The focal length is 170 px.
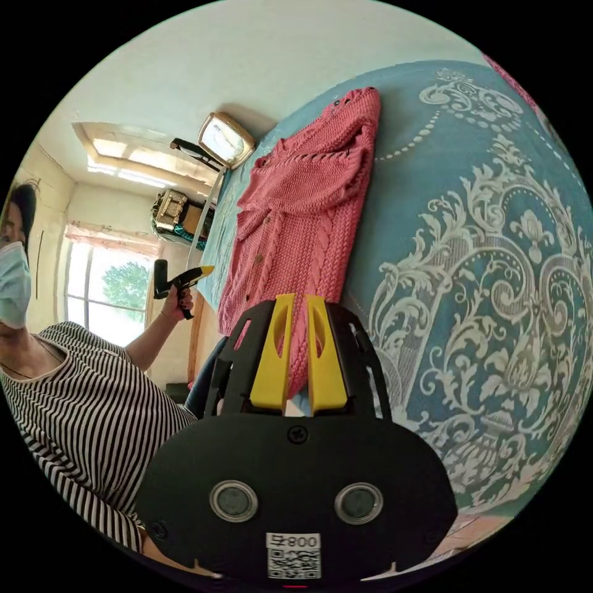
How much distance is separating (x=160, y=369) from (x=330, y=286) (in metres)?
3.92

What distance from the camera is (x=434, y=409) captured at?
0.11m

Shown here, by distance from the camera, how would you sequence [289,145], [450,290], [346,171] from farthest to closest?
[289,145] → [346,171] → [450,290]

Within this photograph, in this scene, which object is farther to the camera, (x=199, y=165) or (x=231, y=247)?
(x=199, y=165)

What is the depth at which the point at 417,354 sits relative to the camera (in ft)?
0.46

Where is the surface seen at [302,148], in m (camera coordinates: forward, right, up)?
(0.324, 0.008, 0.368)

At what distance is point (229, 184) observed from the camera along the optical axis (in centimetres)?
90.8

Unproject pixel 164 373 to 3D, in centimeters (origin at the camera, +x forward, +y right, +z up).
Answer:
(267.3, -271.7, -146.0)

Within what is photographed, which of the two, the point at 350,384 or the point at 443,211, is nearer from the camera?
the point at 350,384

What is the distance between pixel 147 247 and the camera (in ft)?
6.67

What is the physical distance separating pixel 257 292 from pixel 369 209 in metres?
0.25

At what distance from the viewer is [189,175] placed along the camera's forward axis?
1379mm

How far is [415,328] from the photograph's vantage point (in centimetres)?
14.8

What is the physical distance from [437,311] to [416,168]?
18.6 centimetres

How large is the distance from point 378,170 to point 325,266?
0.17m

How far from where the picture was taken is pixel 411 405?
130 millimetres

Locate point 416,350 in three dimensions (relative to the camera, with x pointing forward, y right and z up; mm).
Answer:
(142, 114, -48)

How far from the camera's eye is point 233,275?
1.627 feet

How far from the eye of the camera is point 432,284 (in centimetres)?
14.0

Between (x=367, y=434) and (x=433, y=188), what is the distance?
0.24m

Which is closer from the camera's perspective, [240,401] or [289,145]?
[240,401]

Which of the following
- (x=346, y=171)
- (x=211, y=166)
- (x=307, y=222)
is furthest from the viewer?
(x=211, y=166)

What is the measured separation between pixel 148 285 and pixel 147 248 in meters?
0.64
